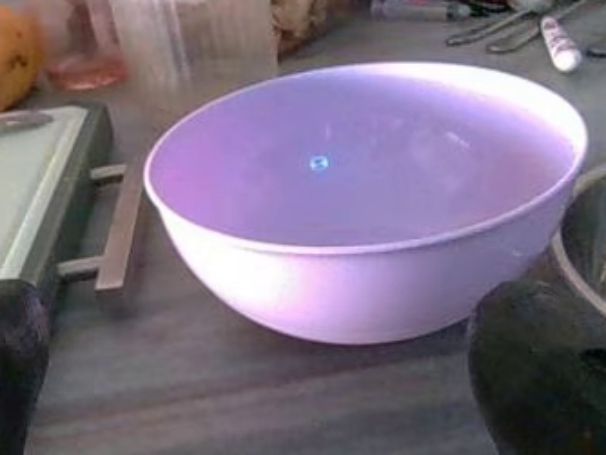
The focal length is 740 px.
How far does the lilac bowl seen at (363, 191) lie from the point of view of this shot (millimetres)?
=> approximately 285 millimetres
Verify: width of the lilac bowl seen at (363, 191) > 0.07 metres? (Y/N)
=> Y
